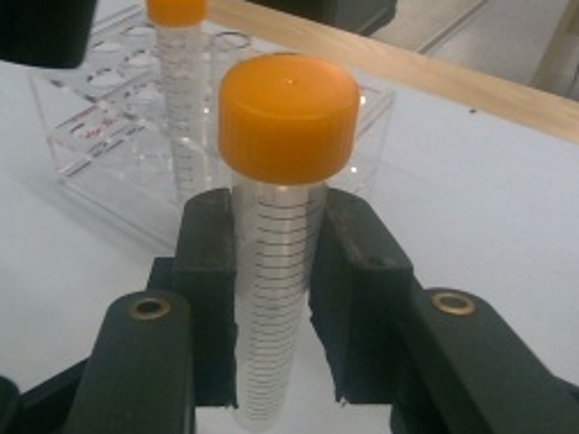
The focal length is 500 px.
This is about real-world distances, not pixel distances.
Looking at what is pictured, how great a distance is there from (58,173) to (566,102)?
383 millimetres

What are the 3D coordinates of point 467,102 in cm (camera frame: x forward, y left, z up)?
(40.9, -13.7, 8.9)

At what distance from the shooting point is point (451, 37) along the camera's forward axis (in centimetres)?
211.6

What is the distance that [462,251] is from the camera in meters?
0.261

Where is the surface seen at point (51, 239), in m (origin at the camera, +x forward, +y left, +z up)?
(0.241, 0.120, -0.011)

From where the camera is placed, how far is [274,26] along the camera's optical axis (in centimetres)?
48.8

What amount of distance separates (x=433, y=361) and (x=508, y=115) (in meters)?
0.377

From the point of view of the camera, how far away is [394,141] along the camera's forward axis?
326 millimetres

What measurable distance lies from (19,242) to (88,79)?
0.290 ft

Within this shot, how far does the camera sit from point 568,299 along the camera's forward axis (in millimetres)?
244

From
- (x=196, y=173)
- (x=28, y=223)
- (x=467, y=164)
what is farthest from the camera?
(x=467, y=164)

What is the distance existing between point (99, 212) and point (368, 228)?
20.8 centimetres

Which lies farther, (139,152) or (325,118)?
(139,152)

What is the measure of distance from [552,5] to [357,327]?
9.326ft

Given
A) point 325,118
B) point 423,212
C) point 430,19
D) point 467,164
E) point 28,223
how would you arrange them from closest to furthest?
point 325,118 → point 28,223 → point 423,212 → point 467,164 → point 430,19

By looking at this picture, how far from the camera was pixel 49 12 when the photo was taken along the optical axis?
2.40 inches

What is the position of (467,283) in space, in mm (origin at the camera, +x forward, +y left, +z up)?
(245, -83, -32)

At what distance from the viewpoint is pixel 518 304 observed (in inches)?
9.39

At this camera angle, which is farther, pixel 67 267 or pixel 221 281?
pixel 67 267

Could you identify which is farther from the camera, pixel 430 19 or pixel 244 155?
pixel 430 19

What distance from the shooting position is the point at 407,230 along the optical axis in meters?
0.268

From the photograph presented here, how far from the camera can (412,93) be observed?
1.217ft

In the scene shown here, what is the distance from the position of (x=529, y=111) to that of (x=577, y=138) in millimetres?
40
